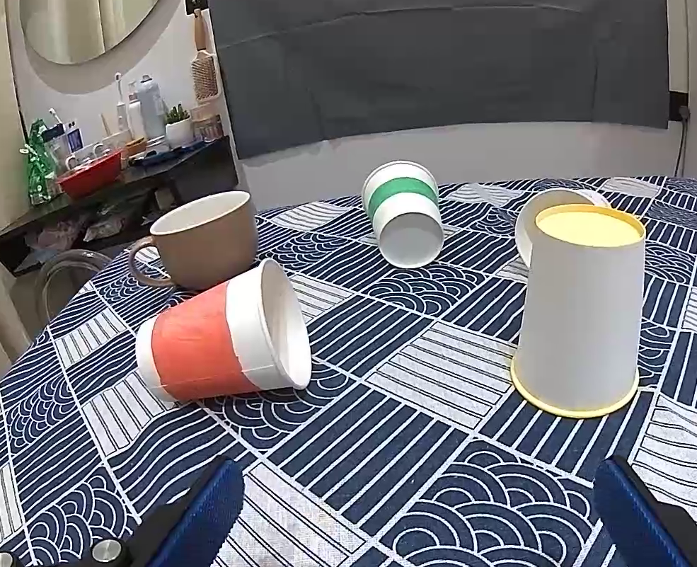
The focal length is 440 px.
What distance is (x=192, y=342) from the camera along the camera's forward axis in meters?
0.22

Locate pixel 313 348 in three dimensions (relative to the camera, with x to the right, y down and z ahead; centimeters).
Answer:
(-2.3, 4.2, 28.4)

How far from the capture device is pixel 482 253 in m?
0.37

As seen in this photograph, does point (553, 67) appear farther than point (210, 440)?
Yes

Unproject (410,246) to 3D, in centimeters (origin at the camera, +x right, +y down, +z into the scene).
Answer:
(5.0, -3.0, 35.2)

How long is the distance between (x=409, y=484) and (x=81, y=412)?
240mm

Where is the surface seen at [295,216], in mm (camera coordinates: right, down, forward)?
(-66, -82, 535)

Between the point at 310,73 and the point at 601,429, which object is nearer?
the point at 601,429

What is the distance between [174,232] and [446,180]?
2.798ft

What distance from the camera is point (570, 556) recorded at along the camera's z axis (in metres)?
0.13

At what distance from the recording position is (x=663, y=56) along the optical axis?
830 millimetres

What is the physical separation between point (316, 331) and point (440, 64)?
87.4 centimetres

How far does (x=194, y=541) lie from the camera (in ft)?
0.26

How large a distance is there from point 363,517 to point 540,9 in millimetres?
1114

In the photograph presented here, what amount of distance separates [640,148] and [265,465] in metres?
1.22

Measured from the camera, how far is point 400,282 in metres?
0.34

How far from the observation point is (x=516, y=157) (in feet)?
3.36

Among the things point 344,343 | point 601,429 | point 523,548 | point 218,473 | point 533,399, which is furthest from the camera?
point 344,343

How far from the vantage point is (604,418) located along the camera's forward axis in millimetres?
184

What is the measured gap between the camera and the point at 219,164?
3.334 ft

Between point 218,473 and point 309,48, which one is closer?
point 218,473

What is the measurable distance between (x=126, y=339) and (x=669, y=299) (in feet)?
1.44

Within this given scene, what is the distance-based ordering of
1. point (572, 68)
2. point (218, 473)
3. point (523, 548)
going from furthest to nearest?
point (572, 68) > point (523, 548) > point (218, 473)
